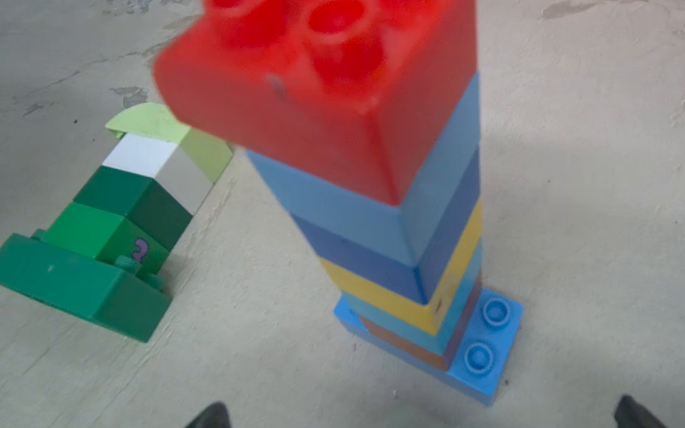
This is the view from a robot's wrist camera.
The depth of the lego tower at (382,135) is fifty-two millimetres.
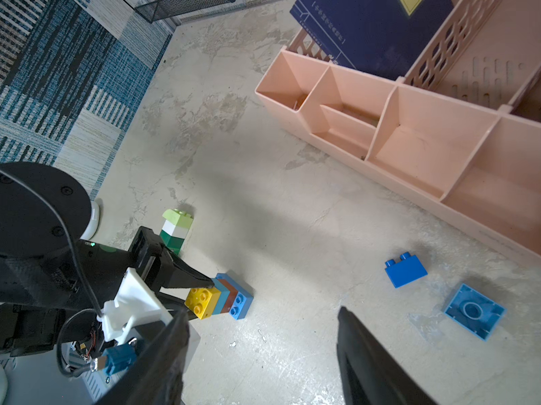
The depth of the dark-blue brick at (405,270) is two hundred thirty-one millimetres.
